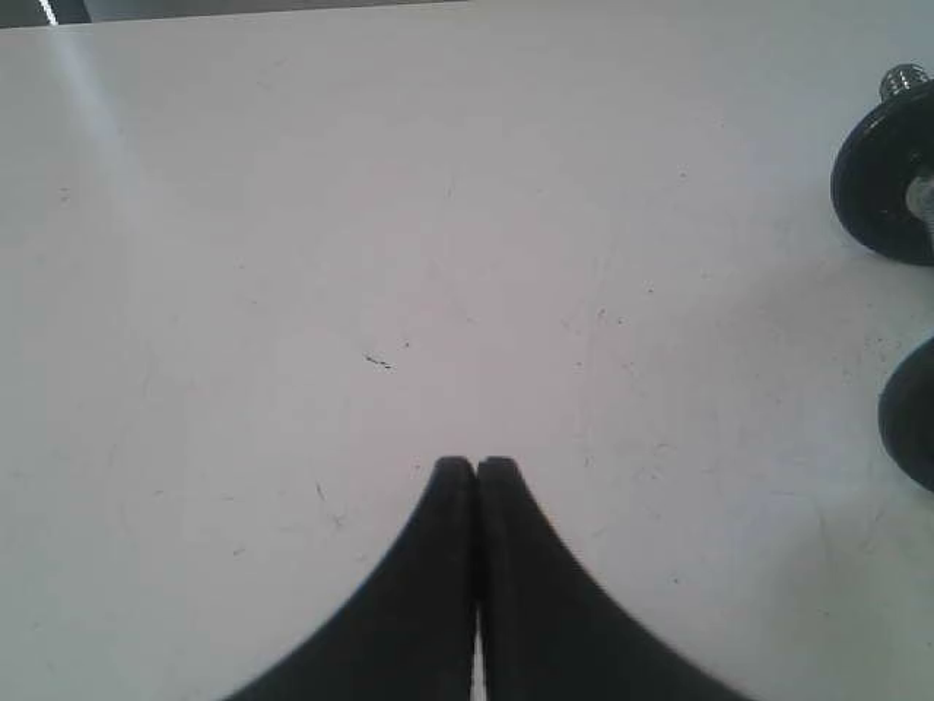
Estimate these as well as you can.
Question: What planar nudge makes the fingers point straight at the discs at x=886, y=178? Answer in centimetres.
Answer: You'd go 19.3 cm to the right and 1.5 cm up.

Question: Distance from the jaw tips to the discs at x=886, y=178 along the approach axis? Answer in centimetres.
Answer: About 23.5 cm along the axis.

